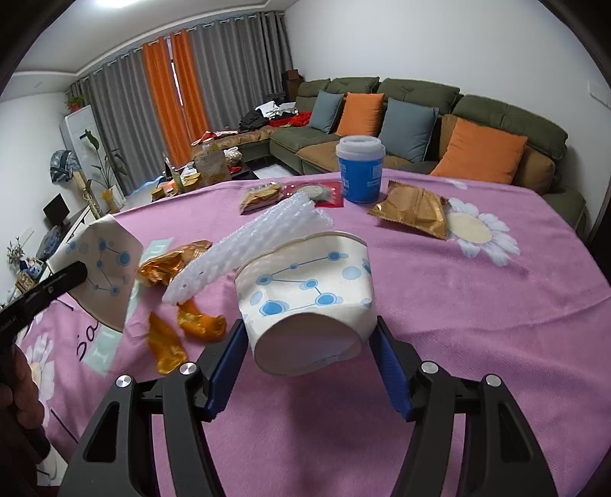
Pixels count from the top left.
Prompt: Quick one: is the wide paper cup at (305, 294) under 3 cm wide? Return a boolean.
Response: false

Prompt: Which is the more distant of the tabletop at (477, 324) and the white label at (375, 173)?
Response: the white label

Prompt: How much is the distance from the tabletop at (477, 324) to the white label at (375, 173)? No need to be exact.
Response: 20 cm

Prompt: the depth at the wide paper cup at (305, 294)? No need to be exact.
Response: 10 cm

